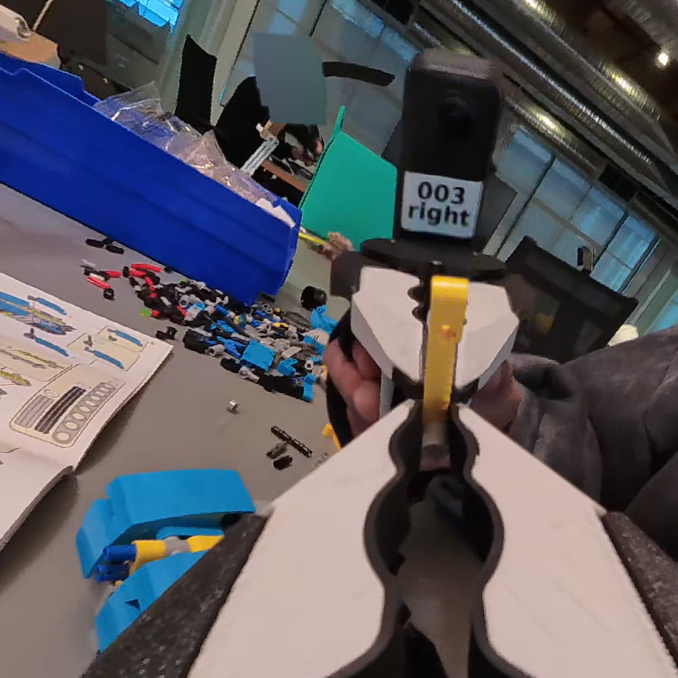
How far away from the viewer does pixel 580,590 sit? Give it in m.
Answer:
0.07 meters
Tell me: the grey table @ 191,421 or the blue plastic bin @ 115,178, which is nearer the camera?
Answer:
The grey table
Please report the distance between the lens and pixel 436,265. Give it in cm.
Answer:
26 centimeters
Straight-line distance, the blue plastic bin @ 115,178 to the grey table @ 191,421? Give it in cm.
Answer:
34 centimeters
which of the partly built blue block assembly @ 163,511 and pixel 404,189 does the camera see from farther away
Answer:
Pixel 404,189
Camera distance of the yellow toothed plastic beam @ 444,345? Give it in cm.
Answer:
13 centimeters
